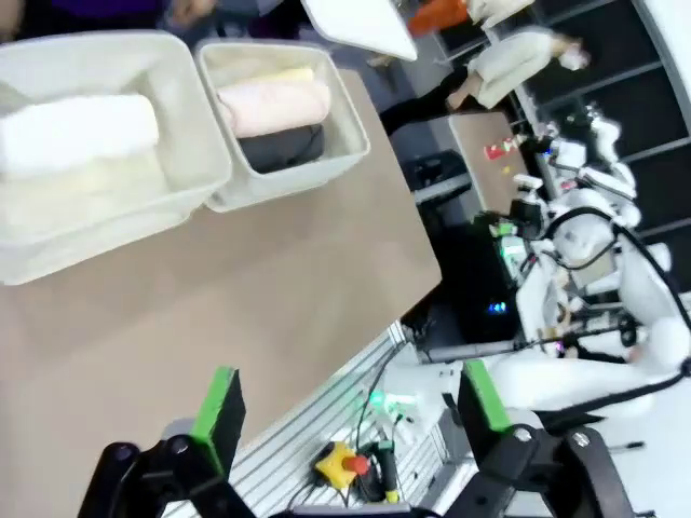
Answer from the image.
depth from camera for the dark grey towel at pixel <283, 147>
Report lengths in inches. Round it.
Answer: ~23 inches.
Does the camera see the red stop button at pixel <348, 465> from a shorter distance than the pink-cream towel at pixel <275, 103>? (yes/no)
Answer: No.
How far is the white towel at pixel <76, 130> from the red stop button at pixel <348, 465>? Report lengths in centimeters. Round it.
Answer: ~73 centimeters.
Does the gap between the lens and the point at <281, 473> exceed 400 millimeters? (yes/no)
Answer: Yes.
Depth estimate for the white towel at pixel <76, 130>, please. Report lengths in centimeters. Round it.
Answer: ~35 centimeters.
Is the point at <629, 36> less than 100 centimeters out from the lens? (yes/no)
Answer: No.
